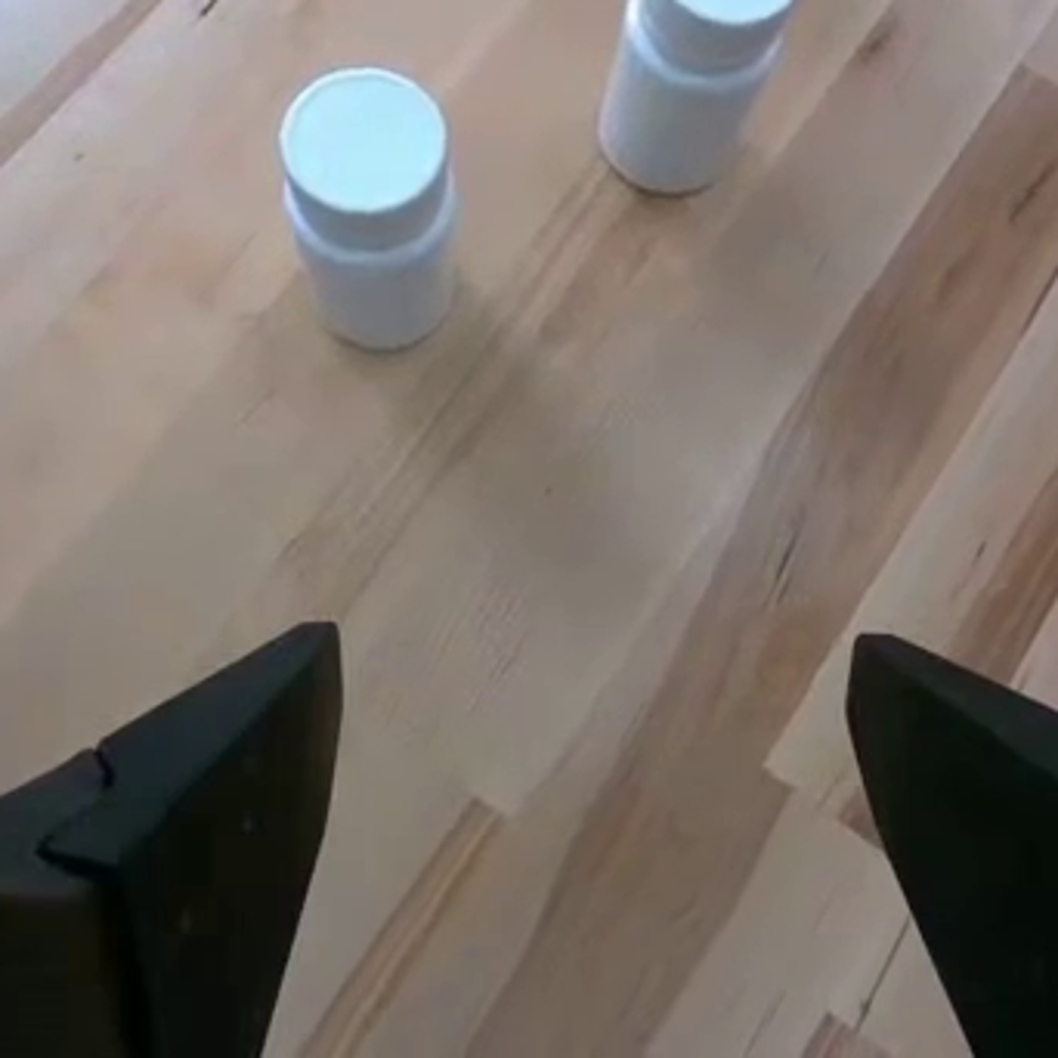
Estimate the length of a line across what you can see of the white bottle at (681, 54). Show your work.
Actual size ~ 3.6 cm
Edge pixels: (623, 36), (762, 80)
Size in the image = sqrt((762 - 623)**2 + (80 - 36)**2) = 146 px
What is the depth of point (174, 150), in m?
0.29
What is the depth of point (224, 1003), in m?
0.07
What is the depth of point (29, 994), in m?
0.05
